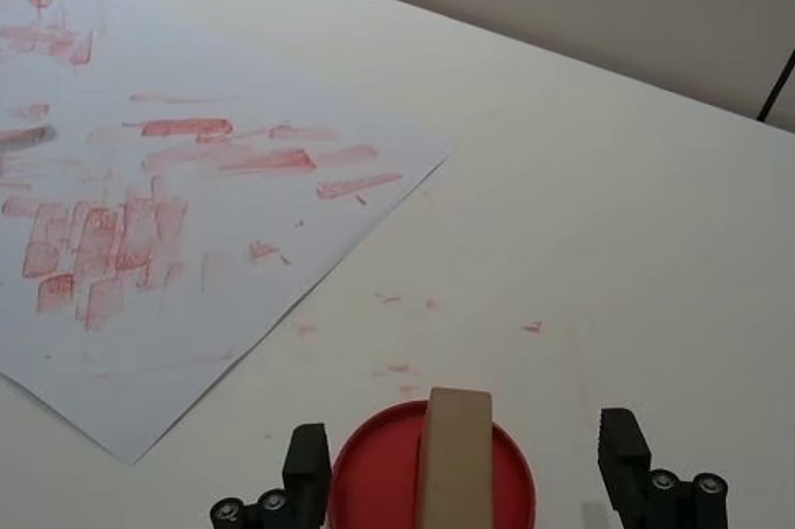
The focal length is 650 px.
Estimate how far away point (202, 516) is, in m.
0.19
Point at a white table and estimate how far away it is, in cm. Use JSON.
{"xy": [695, 253], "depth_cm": 30.3}
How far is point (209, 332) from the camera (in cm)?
23.9
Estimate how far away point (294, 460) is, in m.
0.16
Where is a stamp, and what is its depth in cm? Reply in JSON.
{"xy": [457, 482], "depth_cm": 16.4}
